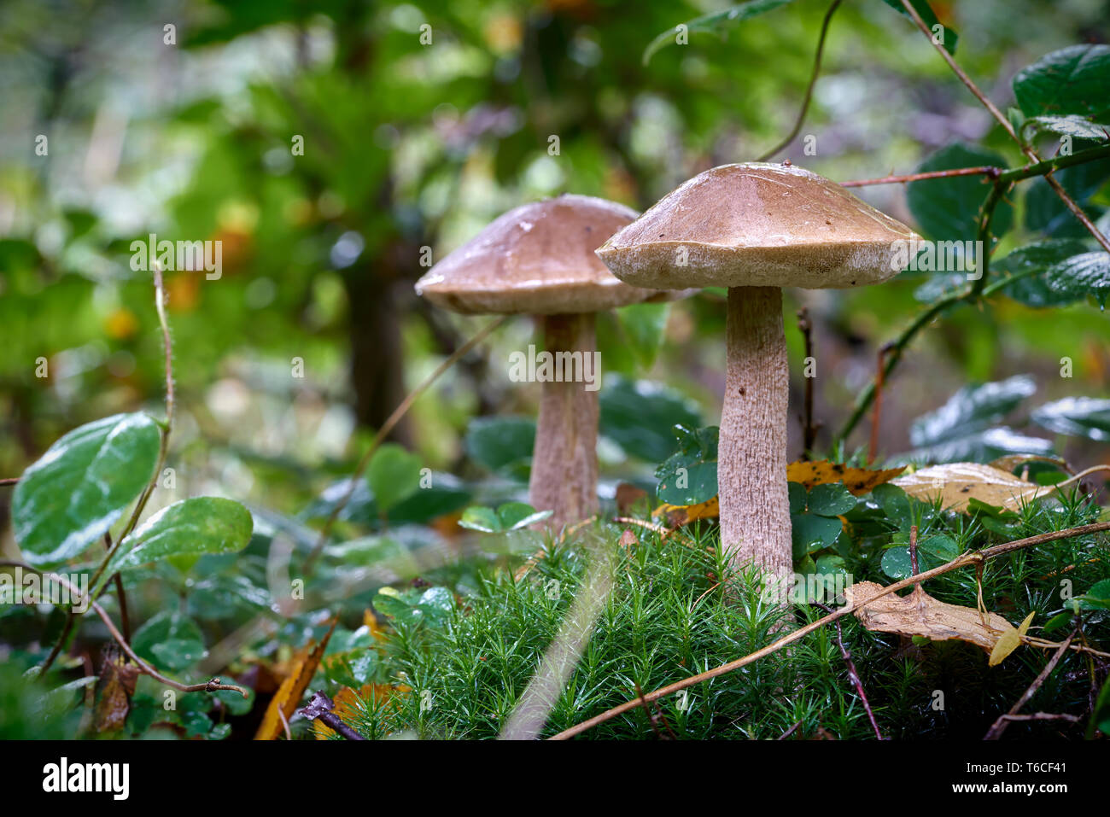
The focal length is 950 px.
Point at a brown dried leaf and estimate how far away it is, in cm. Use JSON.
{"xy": [925, 617], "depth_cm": 29.0}
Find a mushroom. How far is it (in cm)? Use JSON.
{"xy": [754, 270], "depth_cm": 28.9}
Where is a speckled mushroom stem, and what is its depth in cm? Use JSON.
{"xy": [755, 433], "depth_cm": 32.5}
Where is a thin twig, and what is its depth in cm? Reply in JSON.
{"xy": [163, 431], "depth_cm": 30.8}
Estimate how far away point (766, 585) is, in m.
0.31
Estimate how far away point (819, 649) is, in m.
0.29
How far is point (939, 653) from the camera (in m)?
0.29
